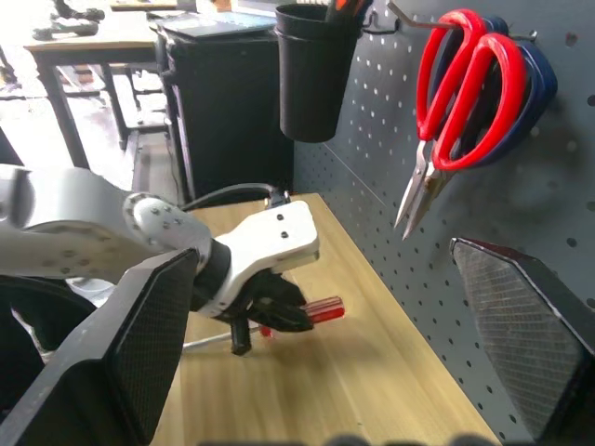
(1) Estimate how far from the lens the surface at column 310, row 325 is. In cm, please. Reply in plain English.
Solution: In this image, the depth of the surface at column 310, row 325 is roughly 34.6 cm.
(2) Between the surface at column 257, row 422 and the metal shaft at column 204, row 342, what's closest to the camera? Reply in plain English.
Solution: Comparing the surface at column 257, row 422 and the metal shaft at column 204, row 342, the smaller distance from the camera belongs to the surface at column 257, row 422.
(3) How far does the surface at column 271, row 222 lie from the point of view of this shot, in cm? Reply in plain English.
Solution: The range from the camera to the surface at column 271, row 222 is 30.0 cm.
